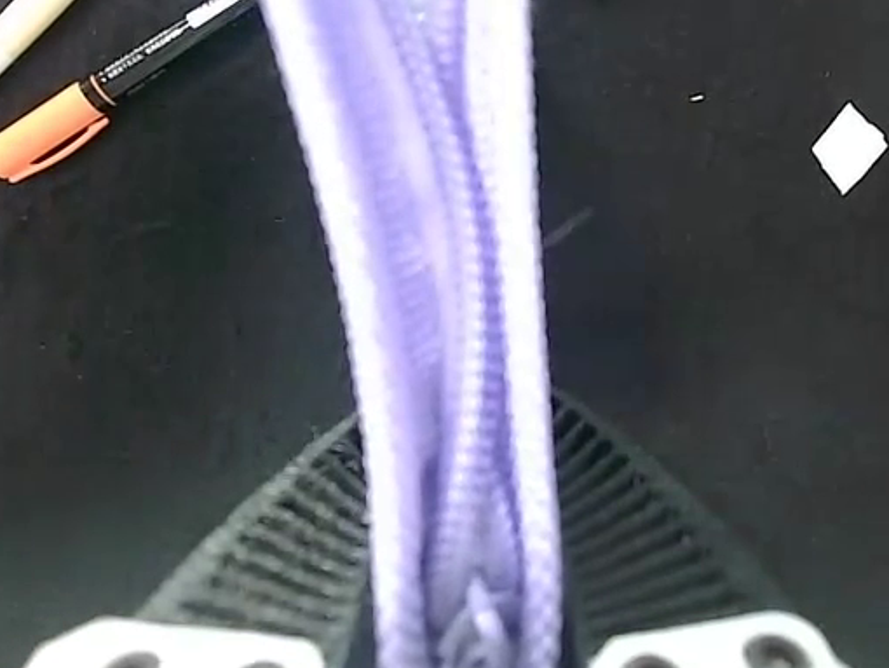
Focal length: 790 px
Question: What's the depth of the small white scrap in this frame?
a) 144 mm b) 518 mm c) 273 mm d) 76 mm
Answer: c

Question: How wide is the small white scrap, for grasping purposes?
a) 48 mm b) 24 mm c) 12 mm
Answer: b

